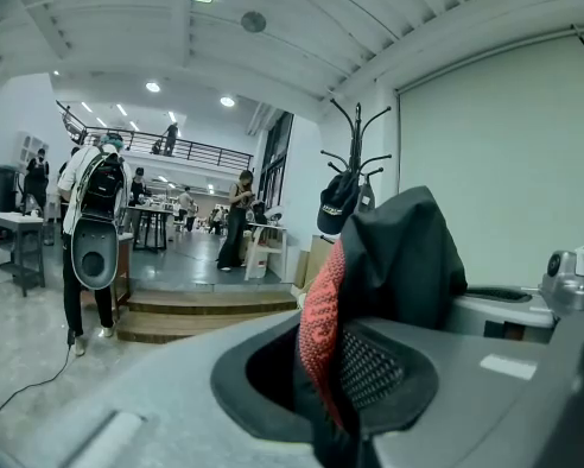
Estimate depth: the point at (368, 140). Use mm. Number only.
1436
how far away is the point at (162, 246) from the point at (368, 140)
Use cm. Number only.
375.6
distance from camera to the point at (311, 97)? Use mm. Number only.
2129
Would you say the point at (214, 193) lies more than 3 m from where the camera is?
Yes
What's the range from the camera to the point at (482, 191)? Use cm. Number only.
73.6
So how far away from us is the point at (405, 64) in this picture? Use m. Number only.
1.008
